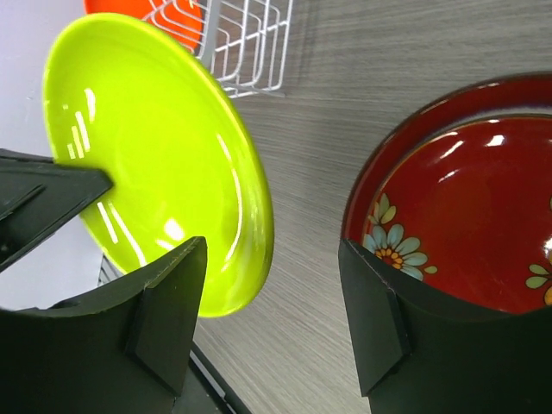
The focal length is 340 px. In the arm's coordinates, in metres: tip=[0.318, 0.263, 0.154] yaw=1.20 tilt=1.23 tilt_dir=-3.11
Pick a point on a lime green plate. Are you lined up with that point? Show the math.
Lime green plate: at (134, 109)
Going straight down, the gripper lands at: (270, 247)
Offset right in the image: about -0.053 m
Offset up in the image: about 0.068 m
Image right, in the arm's axes = (cos(yaw), sin(yaw)) = (cos(1.20), sin(1.20)) = (0.362, 0.932)
Image up, in the arm's axes = (-sin(yaw), cos(yaw)) = (-0.932, 0.362)
Move = offset right * image right + offset up * image up = -0.053 * (0.362, 0.932) + 0.068 * (-0.932, 0.362) = (-0.083, -0.025) m
Goal = tip + move = (0.318, 0.263) + (-0.083, -0.025) = (0.235, 0.238) m
Distance to move = sqrt((-0.083)^2 + (-0.025)^2) = 0.087 m
Lined up (within 0.02 m)? 0.087 >= 0.02, so no
